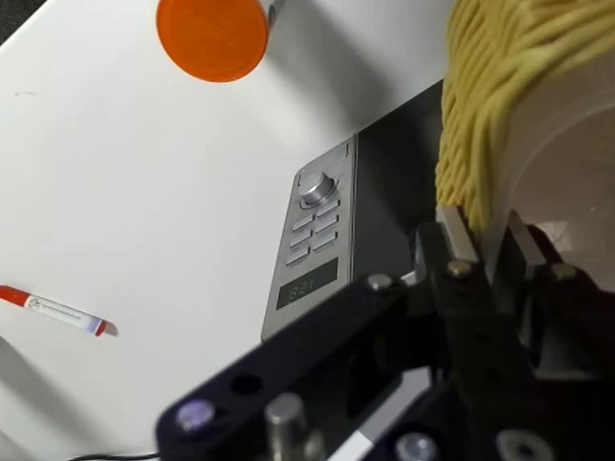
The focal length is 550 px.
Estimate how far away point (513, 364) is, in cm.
9.1
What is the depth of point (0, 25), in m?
1.44
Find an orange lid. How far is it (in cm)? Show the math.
Location: (212, 21)
Edges: (157, 26), (267, 26)
Size in the image = 267 - 157 = 110 px
True size ≈ 7.6 cm
Distance = focal length * true size / size in the image = 550 * 7.6 / 110 = 38.0 cm
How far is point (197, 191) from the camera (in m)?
0.61
